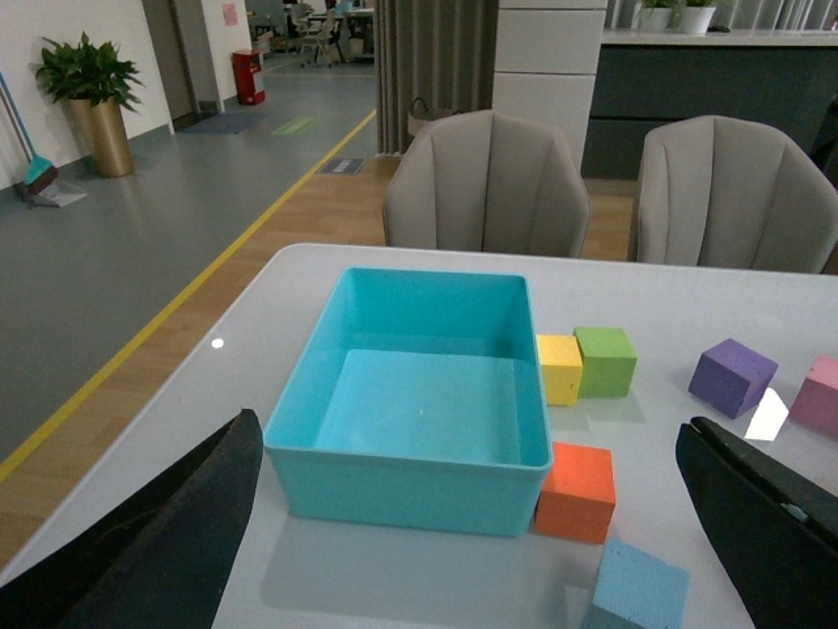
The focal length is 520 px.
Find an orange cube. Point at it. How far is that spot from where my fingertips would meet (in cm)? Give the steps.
Where the fingertips would meet: at (463, 432), depth ≈ 10.2 cm
Orange cube: at (576, 489), depth ≈ 42.5 cm
Ahead = object depth − fingertip depth = 42.5 − 10.2 = 32.3 cm
Right of the fingertips ≈ 12.1 cm
Down from the fingertips ≈ 11.5 cm
Distance = √(ahead² + right² + down²) = √(32.3² + 12.1² + 11.5²) = 36.4 cm
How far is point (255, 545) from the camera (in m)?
0.454
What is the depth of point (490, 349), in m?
0.688
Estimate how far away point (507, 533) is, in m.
0.448
